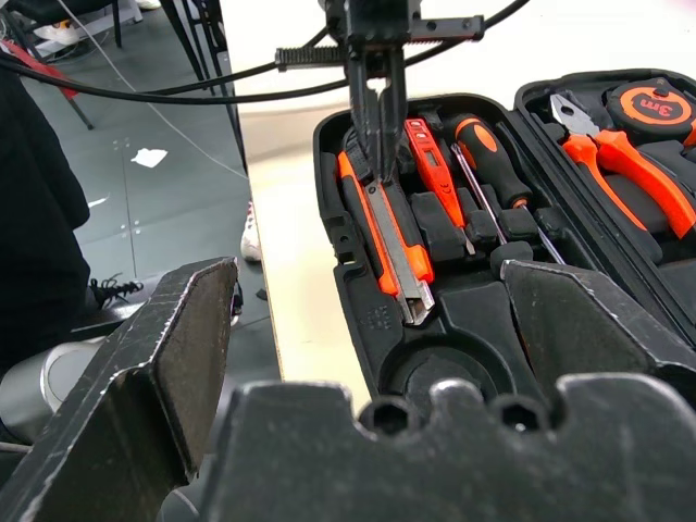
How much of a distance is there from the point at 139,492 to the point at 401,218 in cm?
21.0

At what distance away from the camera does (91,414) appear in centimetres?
5.4

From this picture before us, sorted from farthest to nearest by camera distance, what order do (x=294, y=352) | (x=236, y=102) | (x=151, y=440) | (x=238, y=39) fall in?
1. (x=238, y=39)
2. (x=236, y=102)
3. (x=294, y=352)
4. (x=151, y=440)

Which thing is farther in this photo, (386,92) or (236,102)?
(236,102)

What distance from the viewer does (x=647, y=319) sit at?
0.065 meters

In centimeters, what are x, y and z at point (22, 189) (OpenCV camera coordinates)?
(-37.1, -8.0, 49.1)

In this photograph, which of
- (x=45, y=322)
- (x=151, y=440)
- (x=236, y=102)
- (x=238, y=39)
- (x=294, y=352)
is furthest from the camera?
(x=45, y=322)

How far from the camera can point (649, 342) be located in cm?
6.1

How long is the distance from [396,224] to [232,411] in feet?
0.673

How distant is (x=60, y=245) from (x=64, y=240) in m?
0.012

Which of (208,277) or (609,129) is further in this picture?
(609,129)

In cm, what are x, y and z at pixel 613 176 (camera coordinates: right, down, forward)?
(17.2, -5.2, 27.1)

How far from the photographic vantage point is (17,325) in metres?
0.530

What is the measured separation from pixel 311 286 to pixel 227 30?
36.8 cm

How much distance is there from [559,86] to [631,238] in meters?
0.151

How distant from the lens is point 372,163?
25.8 centimetres

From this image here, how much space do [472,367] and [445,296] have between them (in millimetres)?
38

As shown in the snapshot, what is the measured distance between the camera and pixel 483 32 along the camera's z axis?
248 mm

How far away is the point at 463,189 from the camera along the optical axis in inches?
10.70

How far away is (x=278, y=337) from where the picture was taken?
0.772 feet

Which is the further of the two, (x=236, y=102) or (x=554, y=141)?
(x=236, y=102)

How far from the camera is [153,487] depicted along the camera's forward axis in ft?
0.208

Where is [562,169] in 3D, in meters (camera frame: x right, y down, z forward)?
(0.136, -0.056, 0.265)
